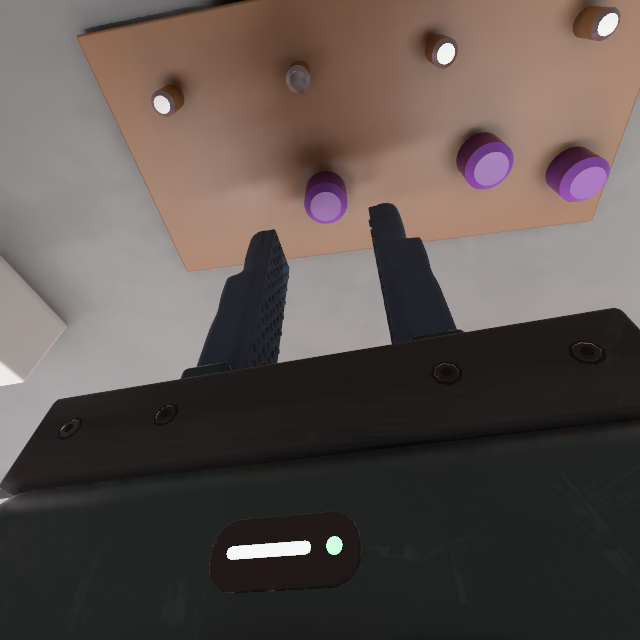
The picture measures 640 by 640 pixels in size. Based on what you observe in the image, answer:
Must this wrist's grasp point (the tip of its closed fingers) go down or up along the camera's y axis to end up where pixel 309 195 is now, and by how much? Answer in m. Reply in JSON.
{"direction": "up", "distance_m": 0.023}

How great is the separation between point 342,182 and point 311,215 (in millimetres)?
21

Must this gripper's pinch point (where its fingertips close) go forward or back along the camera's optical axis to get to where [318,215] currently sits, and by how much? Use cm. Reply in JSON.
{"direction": "forward", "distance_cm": 2.1}

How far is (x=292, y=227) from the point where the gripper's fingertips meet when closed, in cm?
5.0

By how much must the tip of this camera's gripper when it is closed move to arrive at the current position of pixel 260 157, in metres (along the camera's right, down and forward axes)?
(-0.030, -0.042, 0.020)

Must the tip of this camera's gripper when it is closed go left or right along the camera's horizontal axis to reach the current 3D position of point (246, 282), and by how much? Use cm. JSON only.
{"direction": "left", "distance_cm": 2.6}

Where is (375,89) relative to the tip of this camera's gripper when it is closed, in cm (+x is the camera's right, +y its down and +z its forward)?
(2.0, -6.2, 0.2)

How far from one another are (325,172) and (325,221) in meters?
0.02

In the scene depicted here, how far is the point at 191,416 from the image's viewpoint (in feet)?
0.22

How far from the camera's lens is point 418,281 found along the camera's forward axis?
0.10 metres

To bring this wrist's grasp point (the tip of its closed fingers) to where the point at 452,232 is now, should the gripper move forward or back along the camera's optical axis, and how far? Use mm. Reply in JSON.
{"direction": "forward", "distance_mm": 45}

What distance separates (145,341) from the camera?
10.22 inches

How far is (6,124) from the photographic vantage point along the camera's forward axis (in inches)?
6.57

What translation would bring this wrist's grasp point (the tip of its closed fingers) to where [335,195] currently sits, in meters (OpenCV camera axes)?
(0.004, -0.023, 0.014)

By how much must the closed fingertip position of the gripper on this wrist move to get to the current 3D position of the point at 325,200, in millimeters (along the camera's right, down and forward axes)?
(0, -21, 16)

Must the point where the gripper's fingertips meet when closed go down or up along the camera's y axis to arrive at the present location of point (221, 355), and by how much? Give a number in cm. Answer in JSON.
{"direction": "down", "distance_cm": 4.2}

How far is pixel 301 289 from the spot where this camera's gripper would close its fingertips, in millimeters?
81

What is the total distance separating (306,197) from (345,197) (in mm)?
18

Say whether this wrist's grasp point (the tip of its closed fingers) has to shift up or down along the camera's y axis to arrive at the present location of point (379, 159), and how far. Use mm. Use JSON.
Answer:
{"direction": "up", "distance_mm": 41}

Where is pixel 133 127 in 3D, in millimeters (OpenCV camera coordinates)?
(-82, -85, 162)
